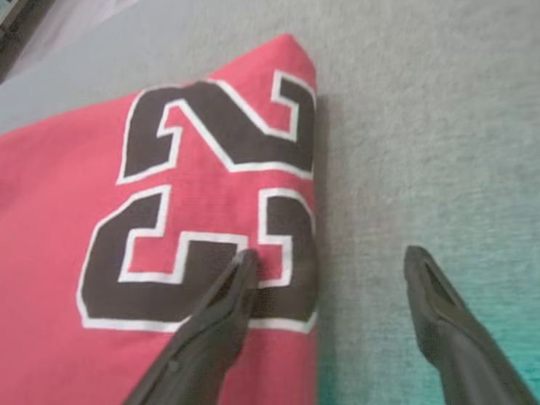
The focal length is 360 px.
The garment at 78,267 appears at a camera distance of one hundred twenty-six millimetres.
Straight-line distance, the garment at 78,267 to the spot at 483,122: one hundred forty millimetres.
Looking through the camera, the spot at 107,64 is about two hundred eighty-seven millimetres away.
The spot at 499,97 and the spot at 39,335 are one hundred sixty-eight millimetres apart.
